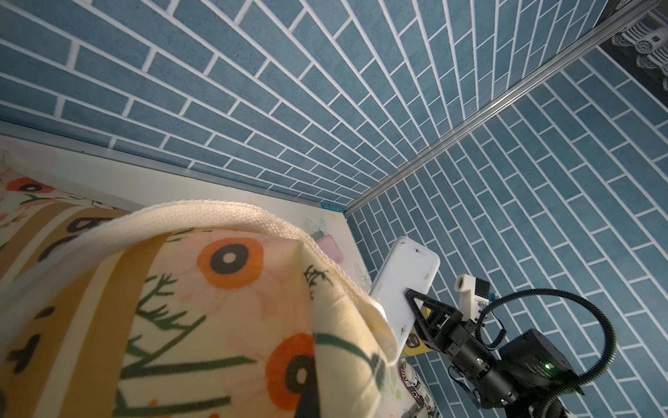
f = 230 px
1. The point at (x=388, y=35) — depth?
400mm.
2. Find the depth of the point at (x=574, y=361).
615mm.
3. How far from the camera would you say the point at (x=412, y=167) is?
843mm.
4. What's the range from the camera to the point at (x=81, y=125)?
338mm.
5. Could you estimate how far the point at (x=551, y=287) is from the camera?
645mm.
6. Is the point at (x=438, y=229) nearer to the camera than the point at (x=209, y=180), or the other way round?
The point at (x=209, y=180).
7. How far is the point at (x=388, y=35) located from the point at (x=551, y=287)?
737mm.
